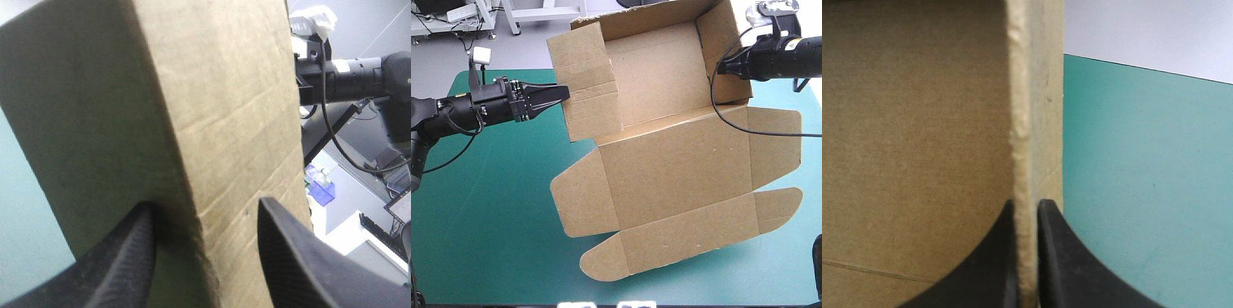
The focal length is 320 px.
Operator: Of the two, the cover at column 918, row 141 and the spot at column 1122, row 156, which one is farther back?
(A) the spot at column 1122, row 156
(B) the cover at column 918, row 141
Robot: A
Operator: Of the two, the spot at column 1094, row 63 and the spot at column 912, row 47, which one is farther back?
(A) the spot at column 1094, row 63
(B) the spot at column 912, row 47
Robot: A
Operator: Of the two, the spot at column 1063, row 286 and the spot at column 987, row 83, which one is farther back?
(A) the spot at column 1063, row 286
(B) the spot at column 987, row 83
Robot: B
